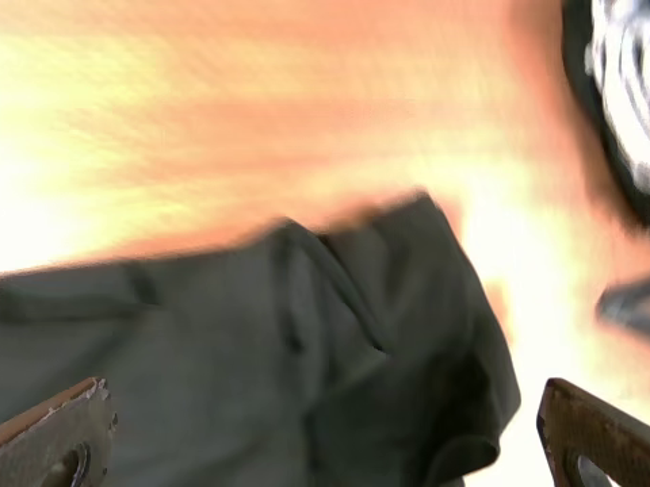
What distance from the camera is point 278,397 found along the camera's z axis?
0.248 m

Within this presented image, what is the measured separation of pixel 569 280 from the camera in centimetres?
40.0

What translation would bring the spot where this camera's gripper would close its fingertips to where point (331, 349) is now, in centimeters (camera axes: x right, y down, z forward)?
(0.3, 2.6, 15.2)

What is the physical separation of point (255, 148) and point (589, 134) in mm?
345

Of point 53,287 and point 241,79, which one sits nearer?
point 53,287

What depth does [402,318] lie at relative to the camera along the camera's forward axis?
0.268 metres

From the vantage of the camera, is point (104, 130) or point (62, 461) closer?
point (62, 461)

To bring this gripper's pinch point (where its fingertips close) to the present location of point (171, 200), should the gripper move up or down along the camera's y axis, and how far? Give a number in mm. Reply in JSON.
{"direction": "up", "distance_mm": 60}

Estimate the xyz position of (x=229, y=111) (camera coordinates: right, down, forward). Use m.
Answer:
(-0.064, -0.089, 0.296)

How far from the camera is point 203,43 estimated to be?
29.4 cm

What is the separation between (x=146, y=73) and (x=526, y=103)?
32.7 centimetres

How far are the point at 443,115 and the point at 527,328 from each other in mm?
195

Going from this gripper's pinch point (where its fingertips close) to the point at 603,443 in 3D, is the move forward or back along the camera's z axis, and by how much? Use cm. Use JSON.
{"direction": "back", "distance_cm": 2.2}

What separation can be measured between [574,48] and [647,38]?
0.191 ft

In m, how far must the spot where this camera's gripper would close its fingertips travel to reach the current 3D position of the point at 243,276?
0.149

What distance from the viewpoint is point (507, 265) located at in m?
0.373

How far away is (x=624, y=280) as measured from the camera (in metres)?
0.429

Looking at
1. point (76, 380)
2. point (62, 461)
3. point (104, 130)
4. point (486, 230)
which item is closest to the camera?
point (62, 461)

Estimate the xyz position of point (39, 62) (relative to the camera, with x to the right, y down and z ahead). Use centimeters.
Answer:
(-16.6, -10.5, 25.6)

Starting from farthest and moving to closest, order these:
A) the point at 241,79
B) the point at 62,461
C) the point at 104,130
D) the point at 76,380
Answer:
the point at 241,79 → the point at 104,130 → the point at 76,380 → the point at 62,461

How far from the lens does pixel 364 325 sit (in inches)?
10.02

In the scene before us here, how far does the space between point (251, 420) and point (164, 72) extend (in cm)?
22.1

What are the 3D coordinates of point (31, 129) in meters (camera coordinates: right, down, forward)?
(-0.167, -0.065, 0.250)

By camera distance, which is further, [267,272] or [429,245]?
[429,245]

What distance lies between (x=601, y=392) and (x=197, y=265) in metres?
0.380

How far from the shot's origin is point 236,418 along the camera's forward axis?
246mm

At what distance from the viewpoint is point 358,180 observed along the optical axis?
327 millimetres
